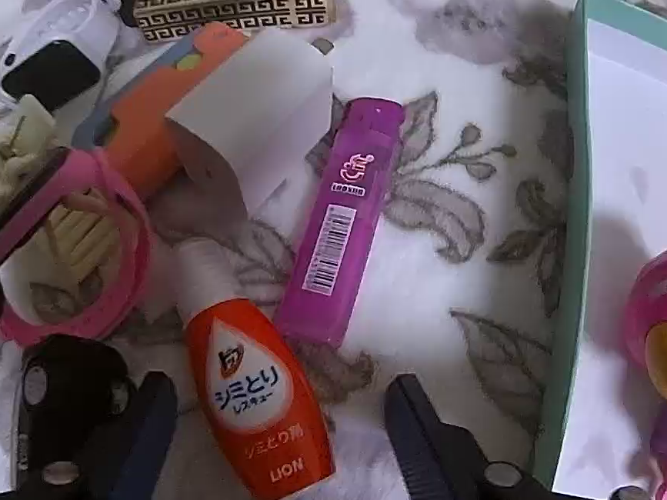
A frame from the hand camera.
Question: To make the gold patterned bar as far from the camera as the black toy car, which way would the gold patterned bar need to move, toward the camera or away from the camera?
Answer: Toward the camera.

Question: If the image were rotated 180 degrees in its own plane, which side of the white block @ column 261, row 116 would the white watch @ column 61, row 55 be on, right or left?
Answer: Right.

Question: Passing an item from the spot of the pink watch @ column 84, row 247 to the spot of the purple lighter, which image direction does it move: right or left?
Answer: Right.

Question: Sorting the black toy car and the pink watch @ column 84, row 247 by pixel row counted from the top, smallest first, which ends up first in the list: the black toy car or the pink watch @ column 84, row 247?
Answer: The pink watch.

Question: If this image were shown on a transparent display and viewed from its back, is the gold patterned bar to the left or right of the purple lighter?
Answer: Right.

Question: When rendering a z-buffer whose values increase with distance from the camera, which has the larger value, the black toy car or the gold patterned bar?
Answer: The gold patterned bar.

